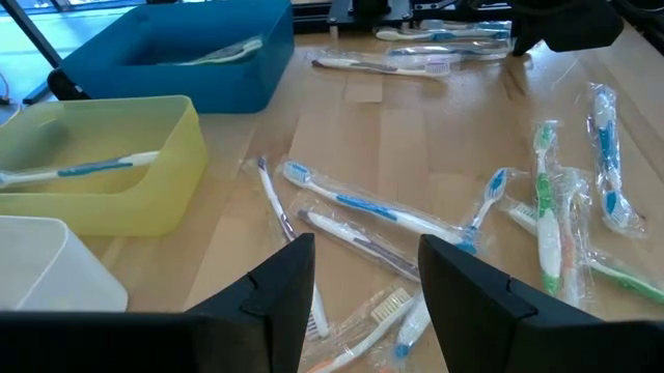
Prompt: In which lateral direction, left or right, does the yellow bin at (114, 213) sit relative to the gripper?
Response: left

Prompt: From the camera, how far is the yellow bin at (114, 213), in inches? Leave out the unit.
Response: 10.6

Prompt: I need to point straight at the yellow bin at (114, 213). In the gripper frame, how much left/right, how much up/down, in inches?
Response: left 7.5 and down 2.2

